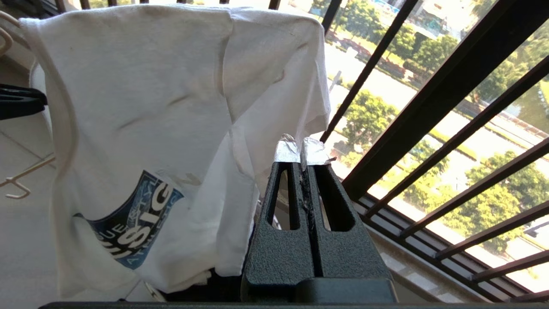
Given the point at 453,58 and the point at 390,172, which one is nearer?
the point at 453,58

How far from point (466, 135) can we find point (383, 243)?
40.5cm

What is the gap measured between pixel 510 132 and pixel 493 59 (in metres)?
0.161

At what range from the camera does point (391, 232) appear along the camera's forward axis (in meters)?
0.834

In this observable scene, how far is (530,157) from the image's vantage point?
0.555m

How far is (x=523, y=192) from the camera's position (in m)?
0.605

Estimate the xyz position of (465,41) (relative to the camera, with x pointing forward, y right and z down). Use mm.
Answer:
(495, 344, -209)

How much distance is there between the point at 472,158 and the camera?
63.9cm

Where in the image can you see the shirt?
(171, 129)

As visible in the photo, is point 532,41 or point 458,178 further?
point 458,178

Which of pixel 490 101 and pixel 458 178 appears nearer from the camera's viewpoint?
pixel 490 101

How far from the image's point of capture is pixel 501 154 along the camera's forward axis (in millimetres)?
587

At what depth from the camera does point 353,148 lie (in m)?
0.856

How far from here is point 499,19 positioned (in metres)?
0.454

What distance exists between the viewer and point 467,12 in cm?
47.1

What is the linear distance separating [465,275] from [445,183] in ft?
0.977

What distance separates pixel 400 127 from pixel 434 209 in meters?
0.296

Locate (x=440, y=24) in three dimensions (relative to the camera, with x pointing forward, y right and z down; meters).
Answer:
(0.507, 0.306, -0.245)
